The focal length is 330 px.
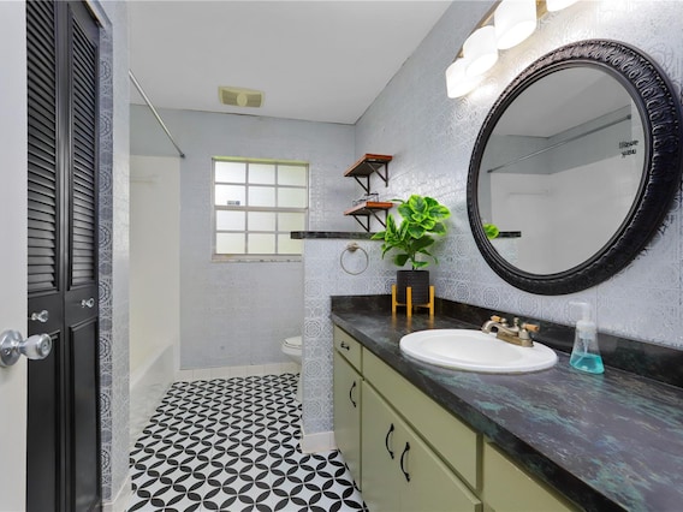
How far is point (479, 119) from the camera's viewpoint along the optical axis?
61.0 inches

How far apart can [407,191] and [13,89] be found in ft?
6.47

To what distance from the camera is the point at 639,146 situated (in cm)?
91

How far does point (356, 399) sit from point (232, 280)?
6.47ft

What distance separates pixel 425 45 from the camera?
79.7 inches

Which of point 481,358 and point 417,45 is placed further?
point 417,45

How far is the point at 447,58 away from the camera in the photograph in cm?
179

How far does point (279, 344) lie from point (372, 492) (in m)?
1.96

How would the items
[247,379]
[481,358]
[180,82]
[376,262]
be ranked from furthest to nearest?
[247,379] > [180,82] > [376,262] > [481,358]

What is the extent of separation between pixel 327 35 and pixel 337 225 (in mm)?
1652

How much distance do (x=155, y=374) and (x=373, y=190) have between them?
2244mm

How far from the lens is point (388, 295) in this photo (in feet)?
6.44

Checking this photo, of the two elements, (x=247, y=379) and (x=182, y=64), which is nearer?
(x=182, y=64)

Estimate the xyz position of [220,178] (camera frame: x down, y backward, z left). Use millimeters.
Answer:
(-745, -3167, 1165)

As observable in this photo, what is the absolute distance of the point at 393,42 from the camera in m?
2.08

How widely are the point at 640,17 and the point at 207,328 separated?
3207 millimetres

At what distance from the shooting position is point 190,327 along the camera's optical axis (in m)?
2.97

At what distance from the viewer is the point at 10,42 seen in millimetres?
577

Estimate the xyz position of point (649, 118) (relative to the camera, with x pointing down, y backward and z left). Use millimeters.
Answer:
(-357, -874, -799)

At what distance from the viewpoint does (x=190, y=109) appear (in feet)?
9.73

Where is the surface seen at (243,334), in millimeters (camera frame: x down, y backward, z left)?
(736, -3081, 919)

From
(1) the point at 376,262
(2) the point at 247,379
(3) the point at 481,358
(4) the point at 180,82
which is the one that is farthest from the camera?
(2) the point at 247,379

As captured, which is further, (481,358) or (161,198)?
(161,198)
